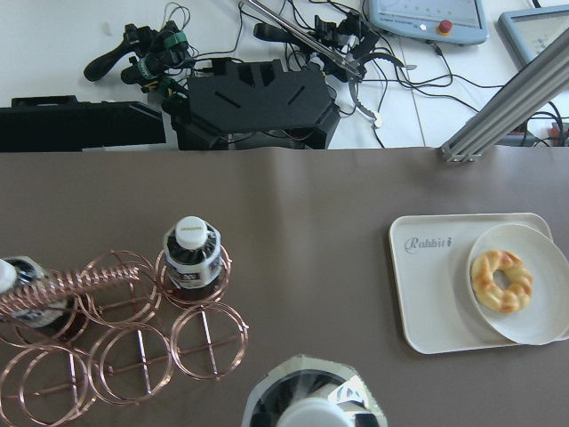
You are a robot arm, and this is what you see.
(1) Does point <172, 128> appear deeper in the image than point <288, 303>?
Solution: yes
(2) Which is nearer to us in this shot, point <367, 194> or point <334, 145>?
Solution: point <367, 194>
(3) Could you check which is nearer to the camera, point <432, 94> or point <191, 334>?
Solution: point <191, 334>
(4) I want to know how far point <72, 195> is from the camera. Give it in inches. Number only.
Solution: 24.6
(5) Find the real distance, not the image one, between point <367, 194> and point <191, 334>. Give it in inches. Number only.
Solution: 14.2
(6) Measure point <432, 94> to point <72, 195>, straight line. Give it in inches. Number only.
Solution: 31.7
